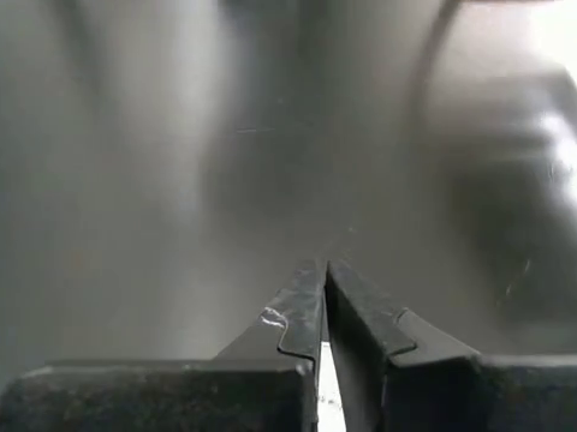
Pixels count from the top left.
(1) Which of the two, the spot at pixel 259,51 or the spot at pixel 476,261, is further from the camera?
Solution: spot at pixel 259,51
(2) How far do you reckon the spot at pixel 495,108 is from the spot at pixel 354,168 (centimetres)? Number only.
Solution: 13.5
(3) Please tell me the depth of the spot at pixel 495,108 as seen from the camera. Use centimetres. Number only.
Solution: 29.9
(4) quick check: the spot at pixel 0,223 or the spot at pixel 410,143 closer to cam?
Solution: spot at pixel 0,223
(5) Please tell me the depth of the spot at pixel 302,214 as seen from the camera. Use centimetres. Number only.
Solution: 23.5
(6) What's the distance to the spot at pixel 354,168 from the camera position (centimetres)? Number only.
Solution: 25.6
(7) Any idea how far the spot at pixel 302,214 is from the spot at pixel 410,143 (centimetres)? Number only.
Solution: 9.9
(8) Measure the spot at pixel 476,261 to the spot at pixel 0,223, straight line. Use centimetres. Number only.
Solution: 27.0
